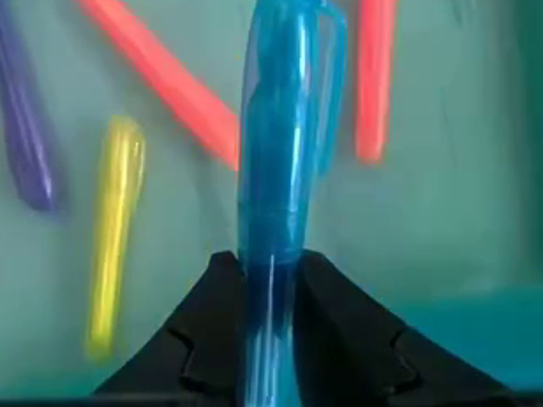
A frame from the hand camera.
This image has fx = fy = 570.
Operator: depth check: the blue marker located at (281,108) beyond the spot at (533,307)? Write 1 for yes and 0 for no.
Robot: 0
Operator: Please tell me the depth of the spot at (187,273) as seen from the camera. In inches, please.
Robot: 8.6in
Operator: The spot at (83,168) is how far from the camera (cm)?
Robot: 20.5cm
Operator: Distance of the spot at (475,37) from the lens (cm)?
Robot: 23.2cm
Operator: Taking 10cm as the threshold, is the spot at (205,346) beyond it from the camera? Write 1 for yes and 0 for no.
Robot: 0
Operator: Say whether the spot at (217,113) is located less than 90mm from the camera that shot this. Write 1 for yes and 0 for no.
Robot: 0
